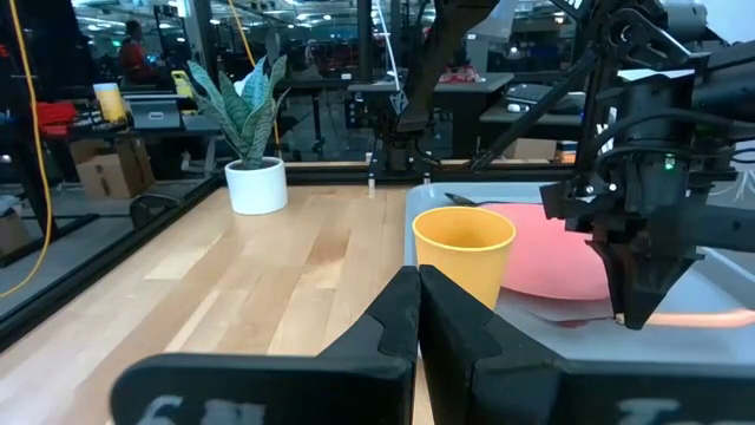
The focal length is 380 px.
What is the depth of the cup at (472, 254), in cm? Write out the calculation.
Actual span ≈ 6.8 cm
Edges: (416, 238), (505, 264)
Span in pixels = sqrt((505 - 416)^2 + (264 - 238)^2) = 93 px
Distance from the camera = focal length * actual span / span in pixels = 380 * 6.8 / 93 = 27.8 cm
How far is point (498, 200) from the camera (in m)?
0.65
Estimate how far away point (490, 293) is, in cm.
29.0
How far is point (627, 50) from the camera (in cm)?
31.3
